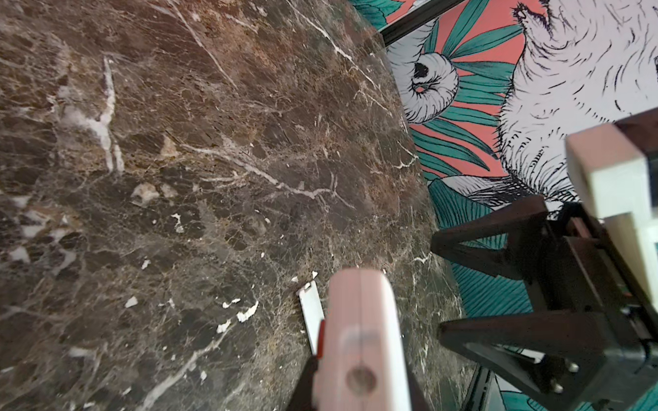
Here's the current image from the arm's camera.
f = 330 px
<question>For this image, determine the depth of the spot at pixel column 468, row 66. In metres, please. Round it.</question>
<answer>0.73 metres</answer>
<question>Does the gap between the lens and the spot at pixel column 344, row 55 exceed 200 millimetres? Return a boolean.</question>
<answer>true</answer>
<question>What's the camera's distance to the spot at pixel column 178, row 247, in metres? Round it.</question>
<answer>0.22 metres</answer>
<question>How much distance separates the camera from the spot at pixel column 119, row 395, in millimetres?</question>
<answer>177 millimetres</answer>
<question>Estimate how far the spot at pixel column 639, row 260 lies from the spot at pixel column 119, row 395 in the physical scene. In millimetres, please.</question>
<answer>260 millimetres</answer>
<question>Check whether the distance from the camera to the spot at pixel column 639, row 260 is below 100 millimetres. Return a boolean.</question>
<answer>false</answer>
